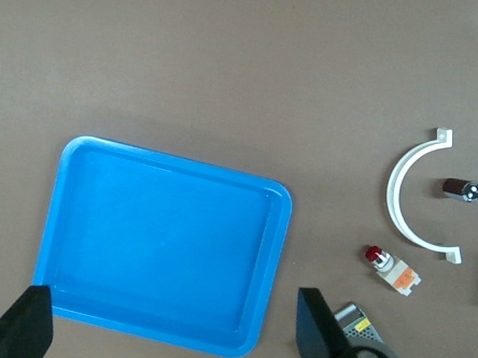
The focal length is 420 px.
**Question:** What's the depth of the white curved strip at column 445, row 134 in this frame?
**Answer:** 59.9 centimetres

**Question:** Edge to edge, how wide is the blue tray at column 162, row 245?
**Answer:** 33.3 centimetres

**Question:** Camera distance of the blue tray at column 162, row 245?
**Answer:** 62.2 centimetres

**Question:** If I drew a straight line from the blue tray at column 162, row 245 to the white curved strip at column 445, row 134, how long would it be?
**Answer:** 44.3 centimetres

